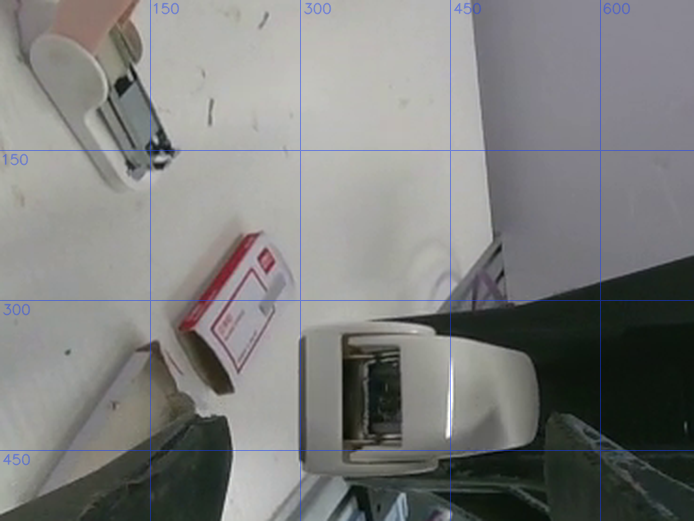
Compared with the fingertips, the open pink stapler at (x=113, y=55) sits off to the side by 9.0 centimeters to the left.
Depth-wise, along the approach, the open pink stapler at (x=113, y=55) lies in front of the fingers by 14.2 centimeters.
